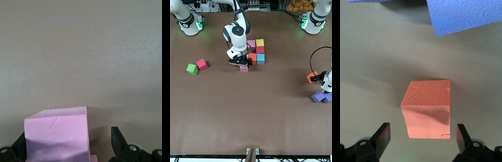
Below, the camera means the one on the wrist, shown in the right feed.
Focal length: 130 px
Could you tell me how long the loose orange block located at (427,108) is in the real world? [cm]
roughly 8.4 cm

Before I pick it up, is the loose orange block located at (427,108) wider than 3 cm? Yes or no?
yes

